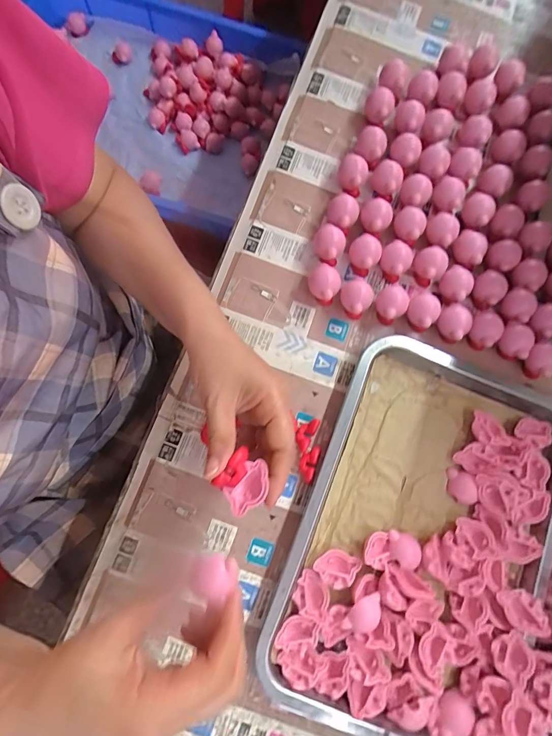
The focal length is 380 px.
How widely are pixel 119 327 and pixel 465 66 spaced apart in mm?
445

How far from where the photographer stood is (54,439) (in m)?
0.293

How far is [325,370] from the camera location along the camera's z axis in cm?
36.2

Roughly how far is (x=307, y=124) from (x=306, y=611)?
0.474m

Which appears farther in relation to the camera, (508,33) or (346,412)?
(508,33)

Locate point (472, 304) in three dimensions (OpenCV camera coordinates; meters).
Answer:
(0.193, -0.063, 0.377)

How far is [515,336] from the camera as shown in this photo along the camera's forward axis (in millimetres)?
350

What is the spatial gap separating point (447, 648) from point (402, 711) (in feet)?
0.190

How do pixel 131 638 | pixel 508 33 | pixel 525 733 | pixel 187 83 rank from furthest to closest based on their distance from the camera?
pixel 187 83 > pixel 508 33 > pixel 525 733 > pixel 131 638

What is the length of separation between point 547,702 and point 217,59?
38.37 inches

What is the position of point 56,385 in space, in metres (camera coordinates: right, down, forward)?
(-0.159, 0.012, 0.278)

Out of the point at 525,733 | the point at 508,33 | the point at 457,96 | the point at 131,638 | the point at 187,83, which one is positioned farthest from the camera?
the point at 187,83

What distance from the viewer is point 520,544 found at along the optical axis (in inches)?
13.02

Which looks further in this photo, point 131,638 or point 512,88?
point 512,88

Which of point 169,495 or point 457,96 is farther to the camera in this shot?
point 457,96

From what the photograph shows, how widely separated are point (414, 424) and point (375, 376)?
0.056 meters

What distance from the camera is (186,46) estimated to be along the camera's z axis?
28.41 inches

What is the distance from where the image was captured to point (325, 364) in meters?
0.363

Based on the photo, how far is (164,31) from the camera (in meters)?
0.725

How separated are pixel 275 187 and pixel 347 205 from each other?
8.0 centimetres

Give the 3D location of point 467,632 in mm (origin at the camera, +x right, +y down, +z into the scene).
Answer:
(155, 213, 310)

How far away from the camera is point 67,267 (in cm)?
26.0

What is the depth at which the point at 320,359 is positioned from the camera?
36.3cm
